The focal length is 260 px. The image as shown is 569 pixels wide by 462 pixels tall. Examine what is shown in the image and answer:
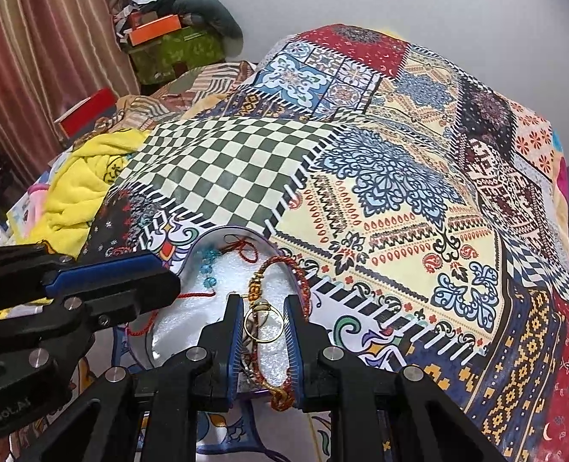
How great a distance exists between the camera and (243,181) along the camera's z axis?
0.687ft

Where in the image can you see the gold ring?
(264, 324)

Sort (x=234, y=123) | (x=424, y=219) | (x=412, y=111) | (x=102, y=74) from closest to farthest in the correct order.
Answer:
(x=424, y=219), (x=234, y=123), (x=412, y=111), (x=102, y=74)

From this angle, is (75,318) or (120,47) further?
(120,47)

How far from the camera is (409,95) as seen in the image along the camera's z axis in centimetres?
41.9

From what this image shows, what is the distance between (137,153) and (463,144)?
527 mm

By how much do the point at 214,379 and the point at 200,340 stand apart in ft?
0.069

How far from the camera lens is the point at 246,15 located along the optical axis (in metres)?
1.148

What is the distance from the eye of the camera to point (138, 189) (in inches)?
8.41

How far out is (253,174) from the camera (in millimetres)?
210

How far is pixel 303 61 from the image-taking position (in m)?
0.452

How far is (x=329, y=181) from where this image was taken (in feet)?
0.622

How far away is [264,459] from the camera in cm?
10.3

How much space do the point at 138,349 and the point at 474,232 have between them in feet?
0.793

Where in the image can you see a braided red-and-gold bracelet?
(289, 275)

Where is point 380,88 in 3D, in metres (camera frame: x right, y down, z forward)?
(0.195, -0.280, 0.443)

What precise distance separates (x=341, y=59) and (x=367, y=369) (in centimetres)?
56.4

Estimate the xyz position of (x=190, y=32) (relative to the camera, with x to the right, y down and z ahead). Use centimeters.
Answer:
(-49.6, -113.6, 110.8)

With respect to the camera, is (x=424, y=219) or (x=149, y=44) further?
(x=149, y=44)
